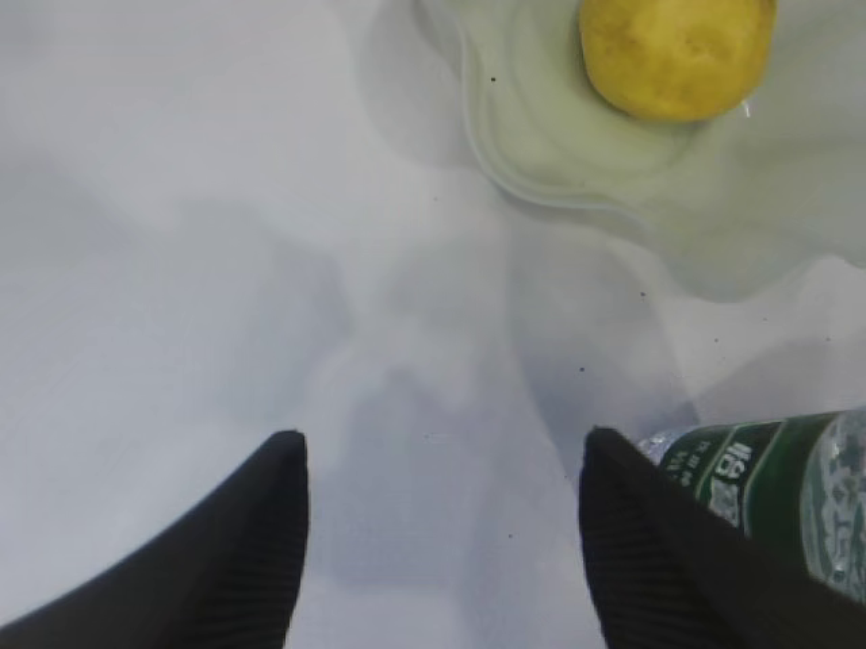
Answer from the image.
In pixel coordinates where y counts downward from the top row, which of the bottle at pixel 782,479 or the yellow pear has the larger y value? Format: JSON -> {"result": "the bottle"}
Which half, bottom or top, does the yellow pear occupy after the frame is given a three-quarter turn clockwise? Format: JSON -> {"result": "top"}
